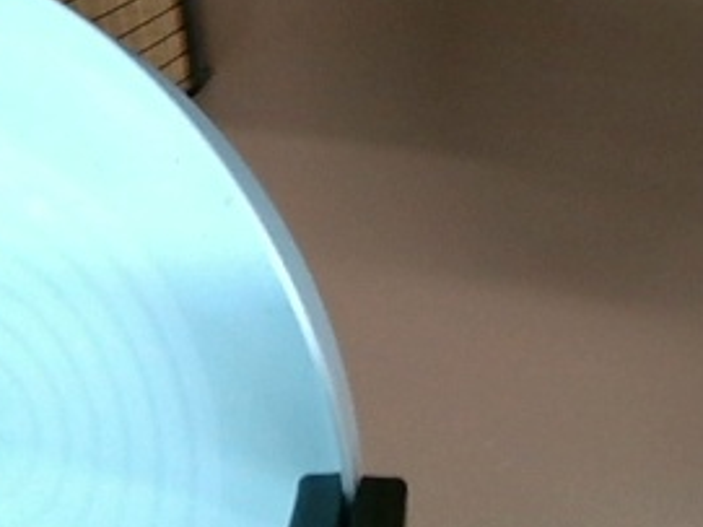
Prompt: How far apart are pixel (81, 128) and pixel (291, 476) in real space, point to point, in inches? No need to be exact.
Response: 3 in.

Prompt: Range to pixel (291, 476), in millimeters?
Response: 172 mm.

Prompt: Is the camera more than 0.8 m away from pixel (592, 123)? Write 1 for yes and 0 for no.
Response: 0

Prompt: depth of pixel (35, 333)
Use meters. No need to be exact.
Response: 0.19 m.

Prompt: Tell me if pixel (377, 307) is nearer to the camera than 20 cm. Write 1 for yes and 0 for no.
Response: 0

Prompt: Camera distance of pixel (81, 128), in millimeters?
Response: 167 mm.

